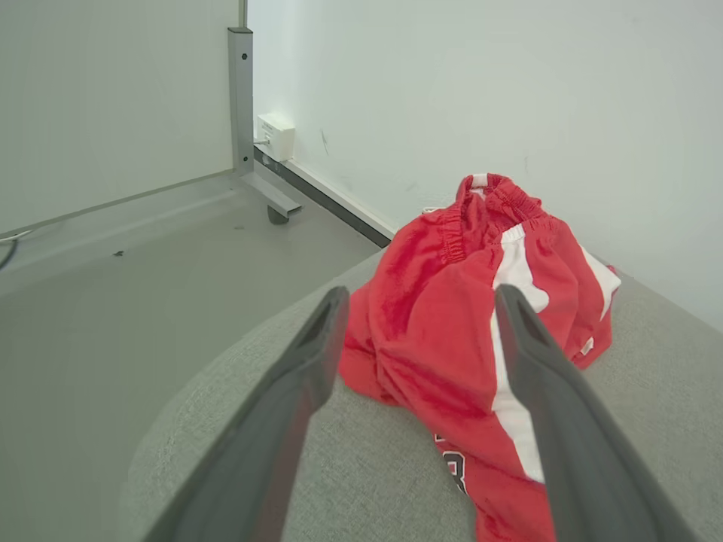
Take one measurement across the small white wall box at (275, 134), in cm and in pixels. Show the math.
Actual size ~ 11.2 cm
Edges: (274, 159), (276, 113)
Apparent size = sqrt((276 - 274)**2 + (159 - 113)**2) = 46 px
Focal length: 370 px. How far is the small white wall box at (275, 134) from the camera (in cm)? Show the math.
Depth = focal length * actual size / apparent size = 370 * 11.2 / 46 = 90.1 cm
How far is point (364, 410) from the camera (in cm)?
24.8
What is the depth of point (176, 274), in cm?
72.8
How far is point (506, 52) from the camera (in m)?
0.581
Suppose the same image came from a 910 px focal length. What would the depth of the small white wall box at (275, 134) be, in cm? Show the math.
Depth = focal length * actual size / apparent size = 910 * 11.2 / 46 = 221.6 cm
